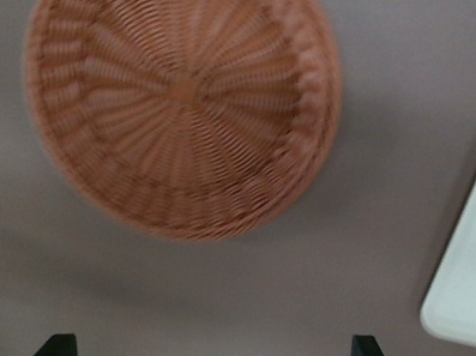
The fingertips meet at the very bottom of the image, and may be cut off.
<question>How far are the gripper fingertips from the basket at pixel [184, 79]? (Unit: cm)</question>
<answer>34</answer>
